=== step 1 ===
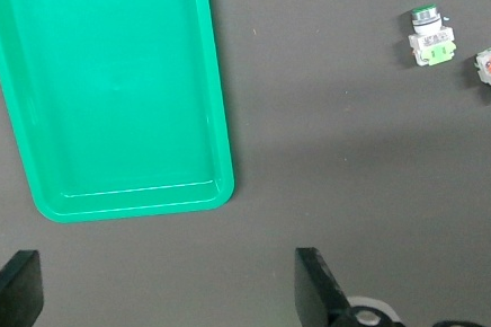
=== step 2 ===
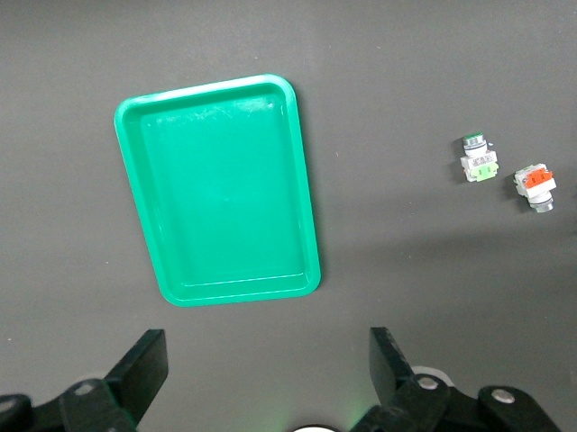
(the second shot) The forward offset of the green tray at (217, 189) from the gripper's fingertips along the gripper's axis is 0.387 m.
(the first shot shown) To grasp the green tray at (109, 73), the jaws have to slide left.
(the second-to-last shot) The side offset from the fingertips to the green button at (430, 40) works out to 0.267 m right.
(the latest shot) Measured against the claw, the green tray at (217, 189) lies left.
